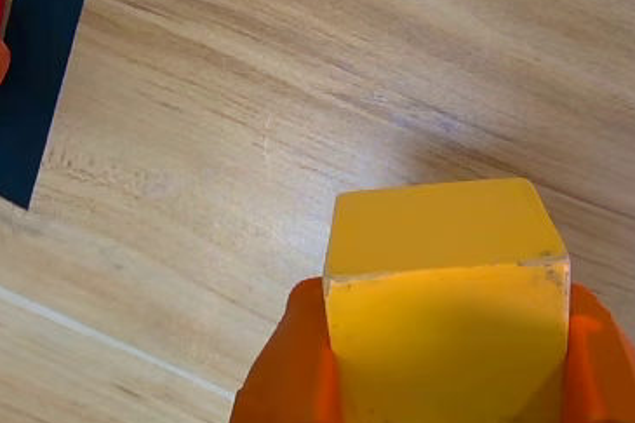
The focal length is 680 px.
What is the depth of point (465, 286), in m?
0.113
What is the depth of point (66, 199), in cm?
20.1
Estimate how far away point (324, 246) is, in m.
0.195
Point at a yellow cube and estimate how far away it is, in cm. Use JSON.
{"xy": [447, 274], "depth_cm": 11.2}
